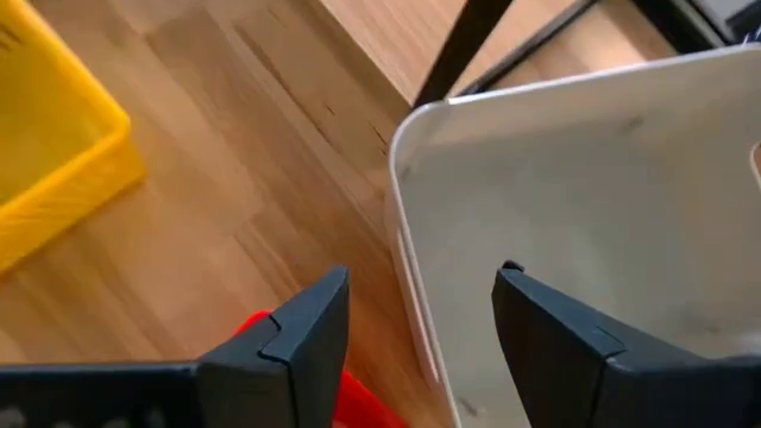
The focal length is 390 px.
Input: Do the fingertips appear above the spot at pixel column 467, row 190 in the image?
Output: no
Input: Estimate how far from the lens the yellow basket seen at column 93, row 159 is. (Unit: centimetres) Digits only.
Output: 14.3
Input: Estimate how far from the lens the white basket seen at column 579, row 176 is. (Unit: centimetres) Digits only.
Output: 23.8
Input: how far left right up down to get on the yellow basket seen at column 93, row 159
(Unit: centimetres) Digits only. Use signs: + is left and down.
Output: [12.1, -2.5]
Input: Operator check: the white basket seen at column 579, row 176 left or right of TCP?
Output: right
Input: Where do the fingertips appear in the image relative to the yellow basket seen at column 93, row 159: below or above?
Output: below
